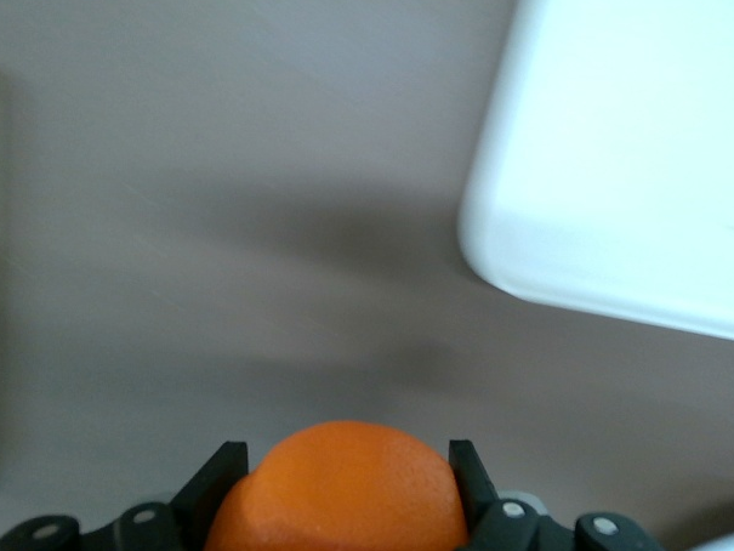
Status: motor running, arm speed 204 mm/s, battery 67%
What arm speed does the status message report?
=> 204 mm/s
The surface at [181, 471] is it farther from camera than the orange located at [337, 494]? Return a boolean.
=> True
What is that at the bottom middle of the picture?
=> An orange
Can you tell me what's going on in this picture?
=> A black gripper is holding an orange above a plain grey surface, with a white object with a rounded corner off to the upper right.
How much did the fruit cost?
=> The photo can't tell me that.
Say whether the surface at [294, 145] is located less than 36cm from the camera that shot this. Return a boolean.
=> True
